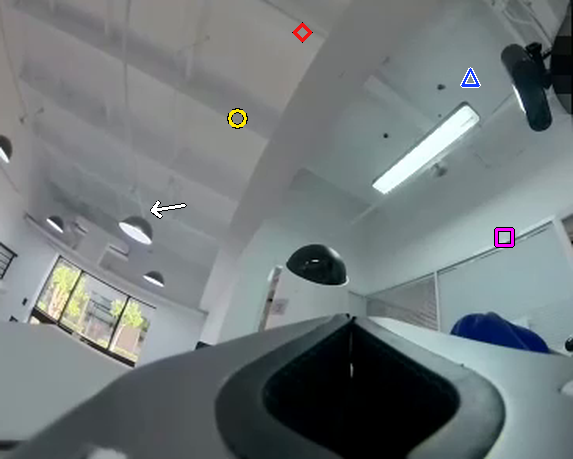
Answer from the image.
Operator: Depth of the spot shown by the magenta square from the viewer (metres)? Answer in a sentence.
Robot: Its depth is about 1.55 metres.
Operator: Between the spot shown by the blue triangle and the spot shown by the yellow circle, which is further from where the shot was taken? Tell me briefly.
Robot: The spot shown by the yellow circle.
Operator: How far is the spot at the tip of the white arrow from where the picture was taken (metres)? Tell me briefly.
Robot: Approximately 4.60 metres.
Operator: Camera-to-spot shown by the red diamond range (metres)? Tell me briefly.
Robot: Depth: 1.78 metres.
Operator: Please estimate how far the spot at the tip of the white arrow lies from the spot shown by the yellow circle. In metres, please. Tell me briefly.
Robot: Looks like 2.85 metres.
